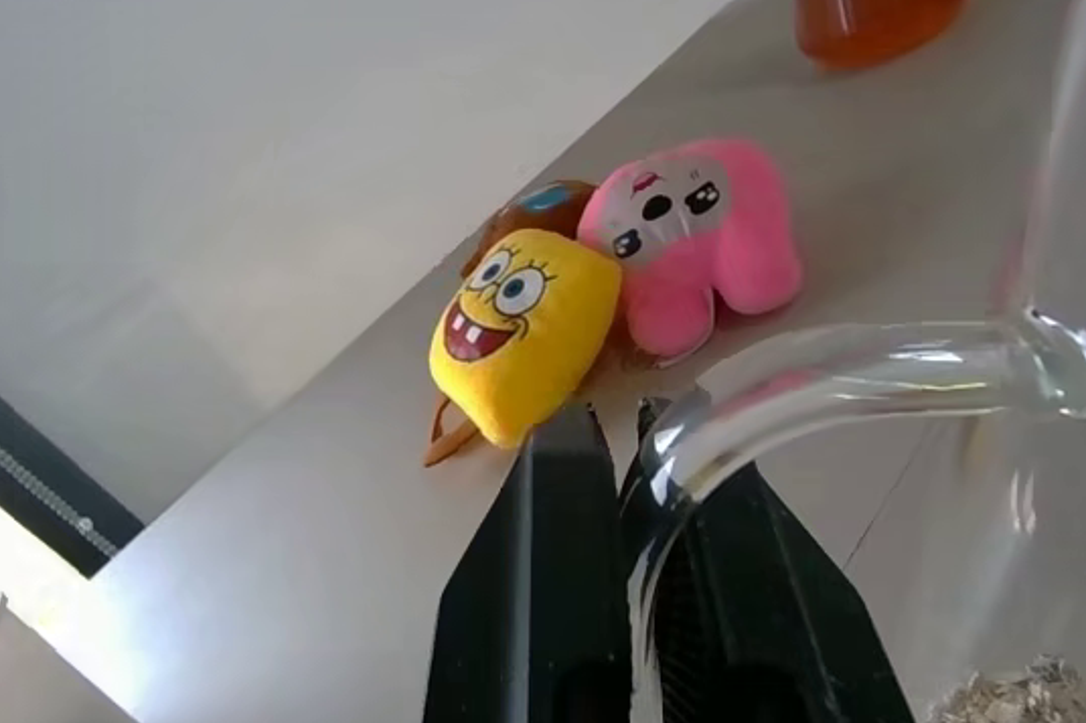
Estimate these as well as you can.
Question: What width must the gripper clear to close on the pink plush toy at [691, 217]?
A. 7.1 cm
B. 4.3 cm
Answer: A. 7.1 cm

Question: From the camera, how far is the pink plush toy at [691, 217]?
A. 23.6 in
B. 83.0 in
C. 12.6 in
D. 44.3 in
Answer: C. 12.6 in

